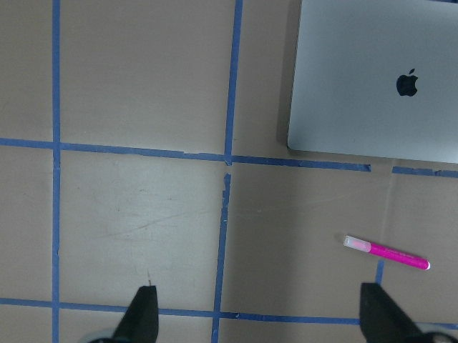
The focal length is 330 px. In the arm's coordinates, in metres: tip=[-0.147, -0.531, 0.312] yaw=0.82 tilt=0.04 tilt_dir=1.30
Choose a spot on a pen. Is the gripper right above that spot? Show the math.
Pen: at (386, 252)
Going straight down, the gripper lands at: (234, 191)
Offset right in the image ≈ 0.223 m
Offset up in the image ≈ -0.095 m
Image right, in the arm's axes = (cos(yaw), sin(yaw)) = (cos(0.82), sin(0.82)) = (0.682, 0.731)
Image up, in the arm's axes = (-sin(yaw), cos(yaw)) = (-0.731, 0.682)
Move = offset right × image right + offset up × image up = 0.223 × (0.682, 0.731) + (-0.095) × (-0.731, 0.682) = (0.222, 0.098) m
New position = tip + move = (-0.147, -0.531) + (0.222, 0.098) = (0.075, -0.433) m
Distance to move = √(0.222² + 0.098²) = 0.243 m
Lined up (within 0.02 m)? 0.243 ≥ 0.02, so no
